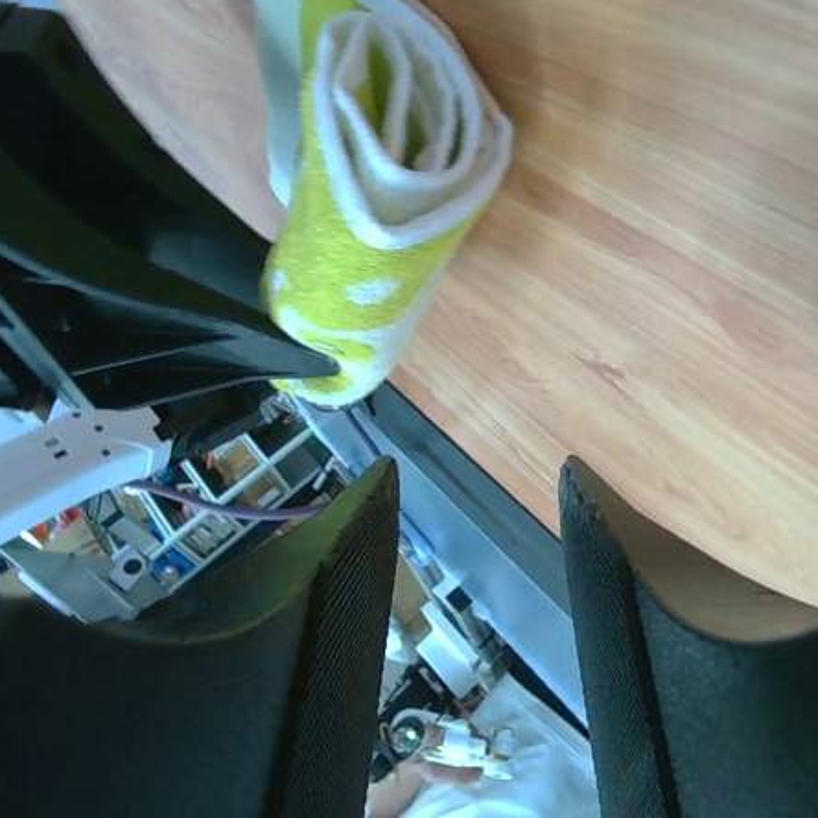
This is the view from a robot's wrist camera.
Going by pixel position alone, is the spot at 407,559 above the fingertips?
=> no
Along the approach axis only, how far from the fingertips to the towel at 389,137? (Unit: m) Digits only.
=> 0.061
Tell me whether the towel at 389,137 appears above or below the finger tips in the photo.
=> above
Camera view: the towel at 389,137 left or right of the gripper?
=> left
